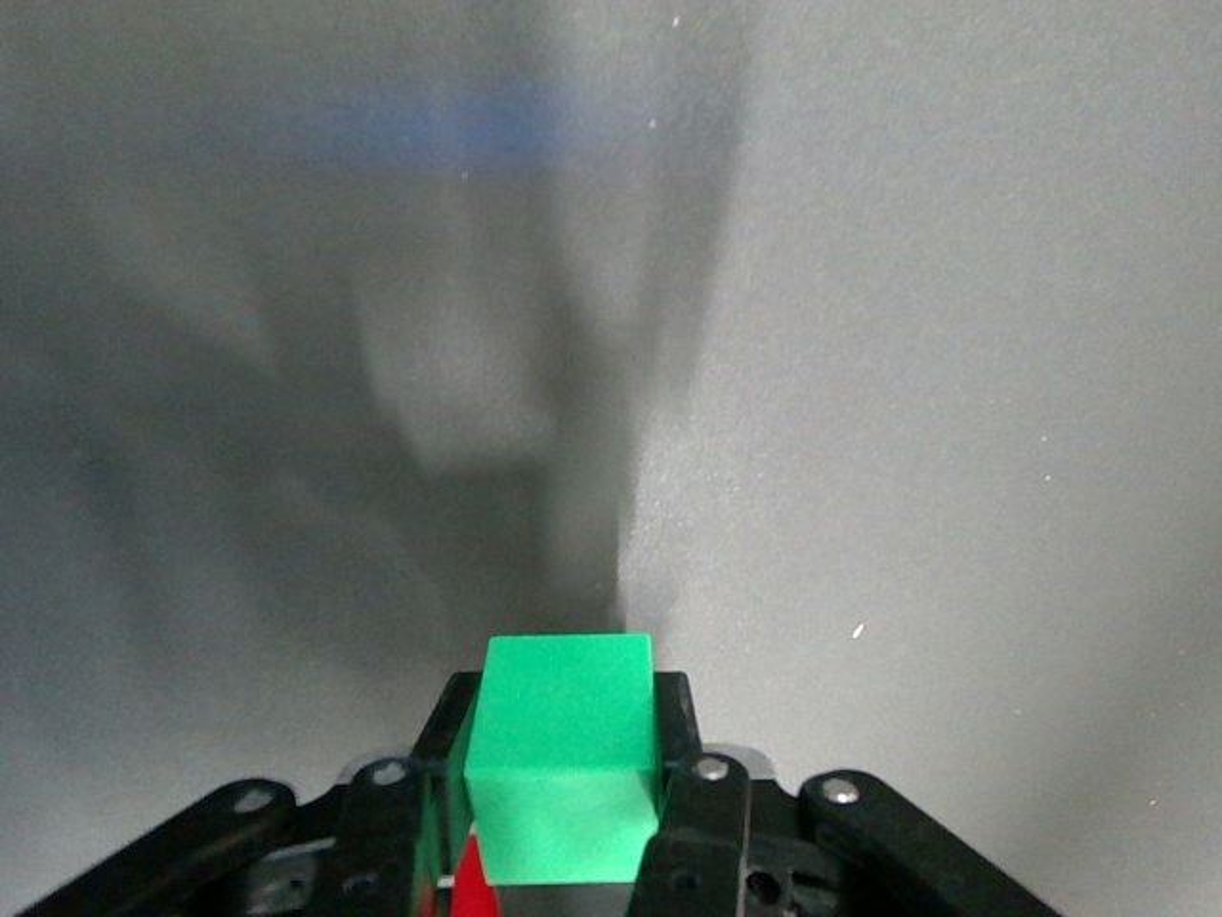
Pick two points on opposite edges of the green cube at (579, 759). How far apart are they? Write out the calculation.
True size ≈ 3.4 cm
Edges: (466, 762), (657, 757)
Size in pixels = √((657 - 466)² + (762 - 757)²) = 191 px
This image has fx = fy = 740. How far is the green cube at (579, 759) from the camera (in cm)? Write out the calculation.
Depth = focal length · true size / size in pixels = 740 · 3.4 / 191 = 13.2 cm
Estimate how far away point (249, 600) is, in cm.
17.6
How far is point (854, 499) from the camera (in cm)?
17.7
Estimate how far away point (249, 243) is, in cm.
13.2
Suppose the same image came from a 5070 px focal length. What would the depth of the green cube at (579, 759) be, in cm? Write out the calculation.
Depth = focal length · true size / size in pixels = 5070 · 3.4 / 191 = 90.3 cm
